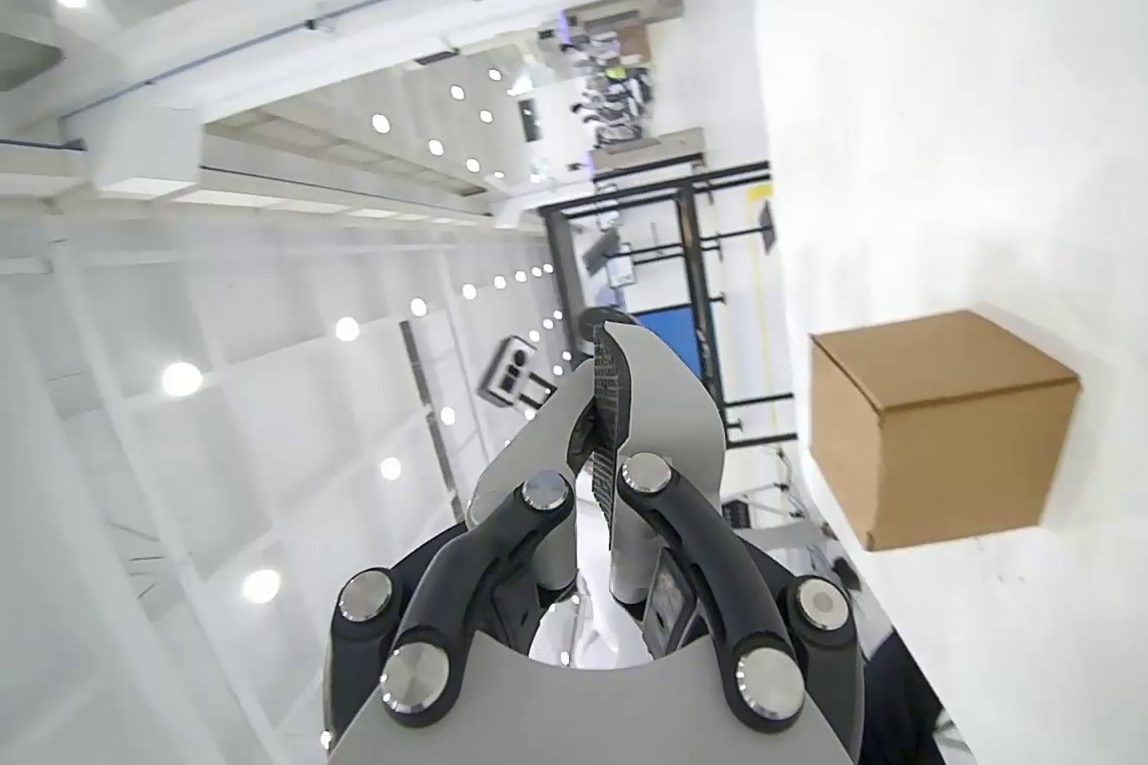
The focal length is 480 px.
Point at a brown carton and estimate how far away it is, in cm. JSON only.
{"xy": [937, 420], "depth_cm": 17.9}
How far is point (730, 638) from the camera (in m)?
0.062
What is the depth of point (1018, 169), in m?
0.182
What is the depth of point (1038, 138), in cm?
16.8
